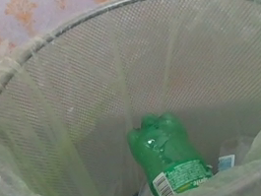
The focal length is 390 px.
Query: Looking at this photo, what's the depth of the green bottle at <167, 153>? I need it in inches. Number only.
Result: 14.9
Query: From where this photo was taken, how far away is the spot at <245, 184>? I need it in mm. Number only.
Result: 198
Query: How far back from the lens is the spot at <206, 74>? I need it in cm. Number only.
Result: 41.9
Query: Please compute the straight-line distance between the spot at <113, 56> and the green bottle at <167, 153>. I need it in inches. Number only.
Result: 4.7
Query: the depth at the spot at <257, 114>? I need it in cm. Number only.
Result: 40.1
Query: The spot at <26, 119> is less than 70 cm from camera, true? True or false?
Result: true
